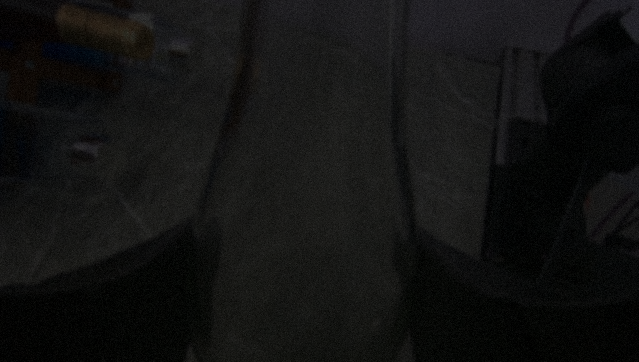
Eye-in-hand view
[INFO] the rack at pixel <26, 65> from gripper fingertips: 33.2 cm
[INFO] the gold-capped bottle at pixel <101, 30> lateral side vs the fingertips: left
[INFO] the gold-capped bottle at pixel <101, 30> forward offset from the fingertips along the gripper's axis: 16.1 cm
